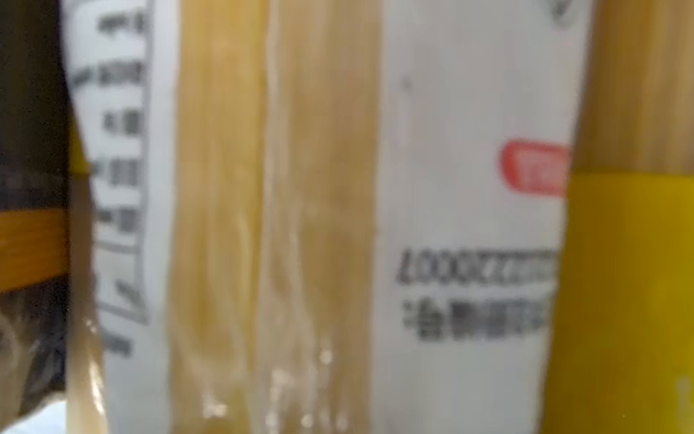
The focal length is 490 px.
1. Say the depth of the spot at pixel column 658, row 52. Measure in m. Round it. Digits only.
0.08
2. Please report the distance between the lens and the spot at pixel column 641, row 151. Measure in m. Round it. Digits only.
0.08
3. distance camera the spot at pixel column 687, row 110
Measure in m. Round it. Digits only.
0.08
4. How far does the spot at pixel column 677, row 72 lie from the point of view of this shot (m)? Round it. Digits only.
0.08
